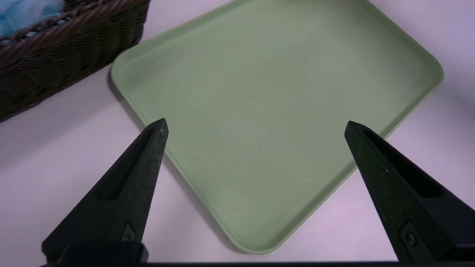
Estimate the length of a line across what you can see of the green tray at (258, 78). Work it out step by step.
True size ≈ 27.4 cm
Edges: (200, 17), (353, 169)
Size in the image = √((353 - 200)² + (169 - 17)²) = 216 px
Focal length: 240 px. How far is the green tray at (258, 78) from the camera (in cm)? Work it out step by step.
Distance = focal length · true size / size in the image = 240 · 27.4 / 216 = 30.4 cm
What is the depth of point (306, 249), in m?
0.237
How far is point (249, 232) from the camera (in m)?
0.234
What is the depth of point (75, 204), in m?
0.224
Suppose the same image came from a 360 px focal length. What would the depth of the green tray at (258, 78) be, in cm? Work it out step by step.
Distance = focal length · true size / size in the image = 360 · 27.4 / 216 = 45.7 cm
